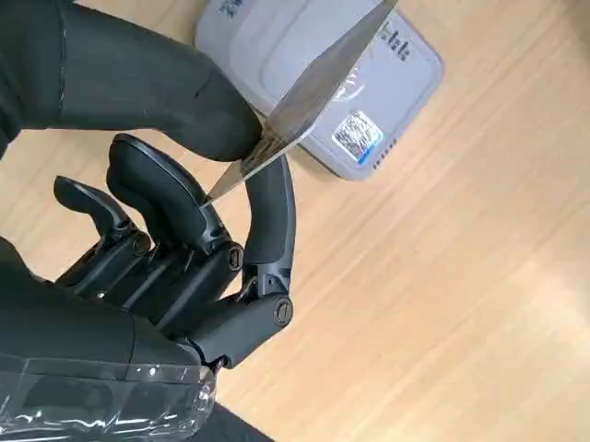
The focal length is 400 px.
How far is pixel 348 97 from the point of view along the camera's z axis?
221 mm

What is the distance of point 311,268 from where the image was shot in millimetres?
277

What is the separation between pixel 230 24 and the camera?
0.644ft

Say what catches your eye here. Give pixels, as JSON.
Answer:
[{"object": "sensor", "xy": [327, 83]}]

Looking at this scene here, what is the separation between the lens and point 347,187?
0.866 ft

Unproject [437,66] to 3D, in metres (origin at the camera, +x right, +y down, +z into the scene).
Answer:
(0.079, -0.087, 0.232)

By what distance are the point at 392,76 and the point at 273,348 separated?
7.79 inches

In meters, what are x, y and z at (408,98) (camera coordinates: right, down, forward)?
(0.064, -0.070, 0.232)

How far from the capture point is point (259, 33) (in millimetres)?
201

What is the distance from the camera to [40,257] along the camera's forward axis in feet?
0.74

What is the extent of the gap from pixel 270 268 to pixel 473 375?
0.34 metres

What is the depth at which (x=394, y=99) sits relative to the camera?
0.23 m

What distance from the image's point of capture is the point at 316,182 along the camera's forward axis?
0.840 ft
